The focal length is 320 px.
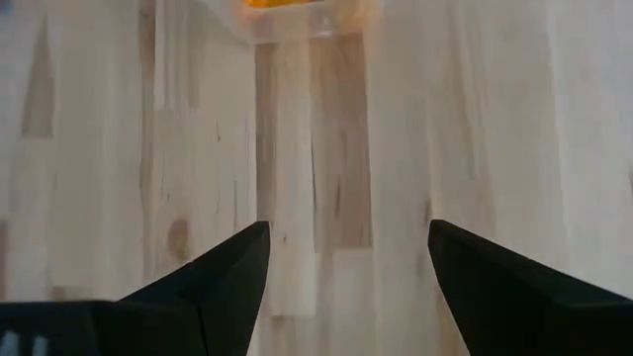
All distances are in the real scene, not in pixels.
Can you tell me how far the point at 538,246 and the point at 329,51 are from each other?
8.28 inches

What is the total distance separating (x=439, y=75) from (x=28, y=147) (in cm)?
35.0

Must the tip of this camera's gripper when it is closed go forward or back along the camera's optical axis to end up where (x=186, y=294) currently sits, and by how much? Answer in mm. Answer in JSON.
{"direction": "back", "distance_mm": 50}

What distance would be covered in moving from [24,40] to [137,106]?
0.130m

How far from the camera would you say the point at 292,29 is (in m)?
0.241

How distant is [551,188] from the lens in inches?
8.90

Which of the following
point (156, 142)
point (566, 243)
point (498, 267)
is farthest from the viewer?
point (156, 142)

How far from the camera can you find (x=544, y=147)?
0.750 feet

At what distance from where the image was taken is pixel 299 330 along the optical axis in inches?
9.35

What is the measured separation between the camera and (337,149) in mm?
245

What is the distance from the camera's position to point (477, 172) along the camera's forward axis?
0.763ft

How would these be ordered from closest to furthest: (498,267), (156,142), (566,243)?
(498,267), (566,243), (156,142)

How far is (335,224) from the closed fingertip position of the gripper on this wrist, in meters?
0.133

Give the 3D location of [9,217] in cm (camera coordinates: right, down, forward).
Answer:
(-26.8, 3.4, 27.1)

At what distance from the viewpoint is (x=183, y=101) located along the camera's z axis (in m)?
0.263

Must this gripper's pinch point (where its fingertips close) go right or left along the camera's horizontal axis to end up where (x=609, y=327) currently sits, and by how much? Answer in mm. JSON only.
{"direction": "right", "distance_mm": 31}

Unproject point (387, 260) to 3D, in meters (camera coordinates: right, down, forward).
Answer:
(0.047, 0.061, 0.235)

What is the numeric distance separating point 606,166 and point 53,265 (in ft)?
1.420

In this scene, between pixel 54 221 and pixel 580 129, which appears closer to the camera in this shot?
pixel 580 129

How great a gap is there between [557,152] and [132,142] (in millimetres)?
329

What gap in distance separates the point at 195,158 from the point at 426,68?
194mm

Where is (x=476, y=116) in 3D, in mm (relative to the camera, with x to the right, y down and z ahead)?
(113, -45, 236)

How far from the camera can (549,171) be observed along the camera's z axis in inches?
8.94

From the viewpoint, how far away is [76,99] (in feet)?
0.899

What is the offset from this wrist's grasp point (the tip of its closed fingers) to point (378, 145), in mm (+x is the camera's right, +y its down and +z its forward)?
(31, -42, 133)

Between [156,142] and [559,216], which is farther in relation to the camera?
[156,142]

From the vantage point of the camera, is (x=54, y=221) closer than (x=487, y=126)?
No
